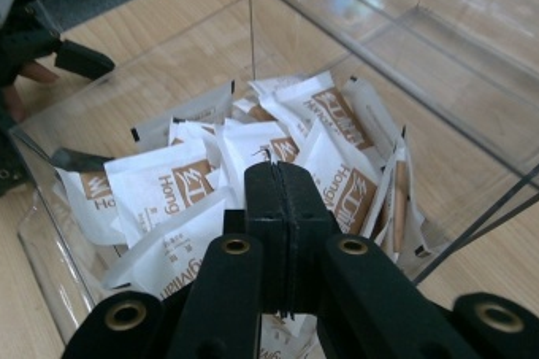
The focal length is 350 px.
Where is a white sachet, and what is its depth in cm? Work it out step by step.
Location: (157, 180)
Edge pixels: (118, 204), (205, 179)
Apparent span = √((205 - 118)² + (204 - 179)²) = 91 px
Physical span ≈ 4.2 cm
Distance from the camera = focal length × physical span / apparent span = 350 × 4.2 / 91 = 16.2 cm
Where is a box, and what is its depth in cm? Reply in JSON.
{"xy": [462, 48], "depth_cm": 28.2}
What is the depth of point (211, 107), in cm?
20.7
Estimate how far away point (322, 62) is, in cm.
17.9
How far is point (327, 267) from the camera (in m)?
0.071
